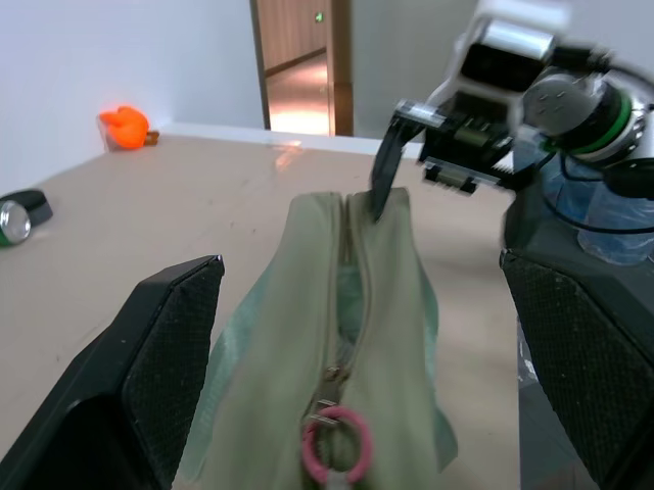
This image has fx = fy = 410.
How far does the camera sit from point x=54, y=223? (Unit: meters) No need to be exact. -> roughly 0.57 m
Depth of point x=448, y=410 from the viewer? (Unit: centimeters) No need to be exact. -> roughly 29 cm
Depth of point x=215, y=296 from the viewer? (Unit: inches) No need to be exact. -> roughly 4 in
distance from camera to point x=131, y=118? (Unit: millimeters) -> roughly 804 mm
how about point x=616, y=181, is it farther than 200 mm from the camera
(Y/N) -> Y
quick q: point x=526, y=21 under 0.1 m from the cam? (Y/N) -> N
